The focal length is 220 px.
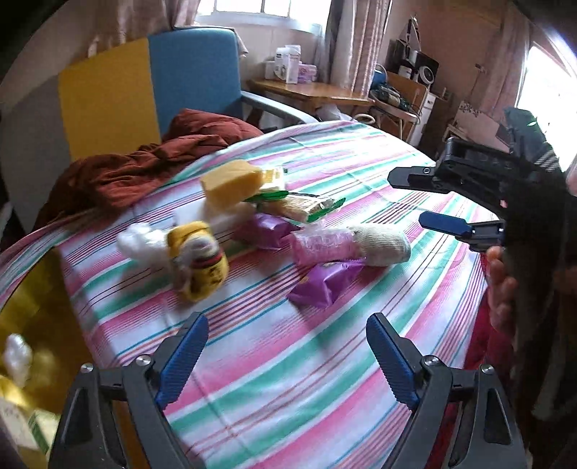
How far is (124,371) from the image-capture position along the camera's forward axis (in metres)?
0.060

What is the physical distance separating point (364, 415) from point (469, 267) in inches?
11.18

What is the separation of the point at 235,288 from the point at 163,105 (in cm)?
81.7

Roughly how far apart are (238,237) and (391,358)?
0.194m

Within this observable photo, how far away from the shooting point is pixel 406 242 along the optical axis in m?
0.236

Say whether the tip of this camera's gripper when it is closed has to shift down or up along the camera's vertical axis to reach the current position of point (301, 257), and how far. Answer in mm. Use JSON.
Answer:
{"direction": "up", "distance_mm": 29}

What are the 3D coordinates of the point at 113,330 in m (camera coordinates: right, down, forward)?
(-0.175, 0.078, 0.162)

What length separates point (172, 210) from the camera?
0.913ft

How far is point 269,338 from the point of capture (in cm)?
18.8

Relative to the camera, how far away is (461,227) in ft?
0.540

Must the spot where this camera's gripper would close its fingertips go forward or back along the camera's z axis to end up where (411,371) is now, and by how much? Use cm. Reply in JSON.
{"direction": "back", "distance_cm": 6.2}

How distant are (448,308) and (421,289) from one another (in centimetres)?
4.7

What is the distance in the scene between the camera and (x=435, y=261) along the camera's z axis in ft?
0.887

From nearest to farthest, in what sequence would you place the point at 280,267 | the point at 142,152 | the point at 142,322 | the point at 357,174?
the point at 142,322
the point at 280,267
the point at 142,152
the point at 357,174

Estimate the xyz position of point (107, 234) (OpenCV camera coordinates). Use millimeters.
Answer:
(-255, -25, 236)

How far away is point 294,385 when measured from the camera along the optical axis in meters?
0.162

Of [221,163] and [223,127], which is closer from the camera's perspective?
[221,163]

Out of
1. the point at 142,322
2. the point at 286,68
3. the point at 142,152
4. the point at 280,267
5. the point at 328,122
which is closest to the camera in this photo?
the point at 142,322

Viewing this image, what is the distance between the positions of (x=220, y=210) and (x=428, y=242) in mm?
303

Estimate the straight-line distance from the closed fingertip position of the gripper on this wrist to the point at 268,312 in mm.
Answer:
80

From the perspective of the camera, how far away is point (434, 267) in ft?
0.863

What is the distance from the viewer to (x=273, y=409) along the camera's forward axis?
0.145 m

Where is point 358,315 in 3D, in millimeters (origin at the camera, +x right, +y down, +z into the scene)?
(72, 64, 211)

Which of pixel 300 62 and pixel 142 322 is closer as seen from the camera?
pixel 142 322

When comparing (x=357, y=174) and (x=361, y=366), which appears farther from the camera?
(x=357, y=174)

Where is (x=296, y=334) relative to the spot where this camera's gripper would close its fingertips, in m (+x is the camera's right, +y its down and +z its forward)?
(0.009, 0.040, 0.063)

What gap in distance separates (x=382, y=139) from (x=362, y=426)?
68.9 centimetres
